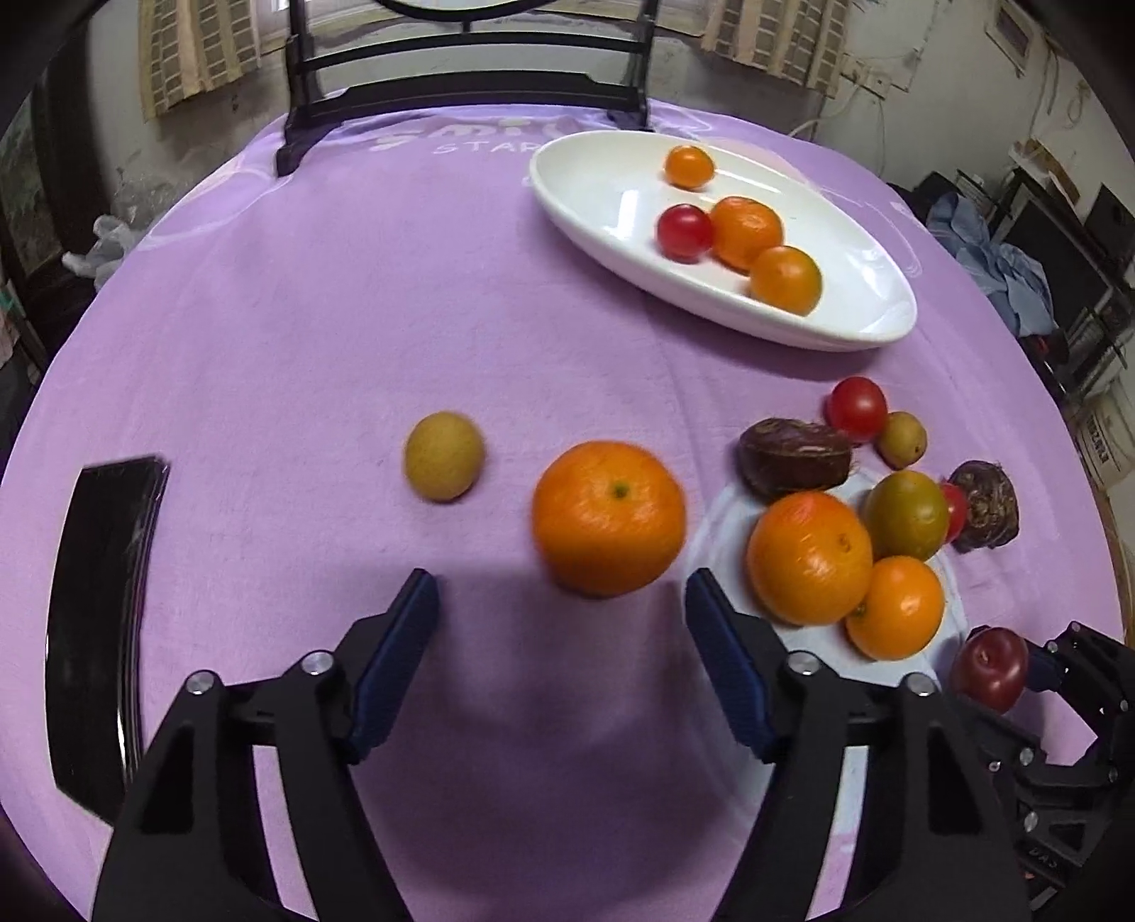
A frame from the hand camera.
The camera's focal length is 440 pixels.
Point to the purple tablecloth. Answer: (298, 340)
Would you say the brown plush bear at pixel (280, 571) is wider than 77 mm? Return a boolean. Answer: I can't tell, because I don't see any brown plush bear.
is there a cherry tomato here
Return a boolean. Answer: true
Point to a loose orange mandarin. Answer: (609, 515)
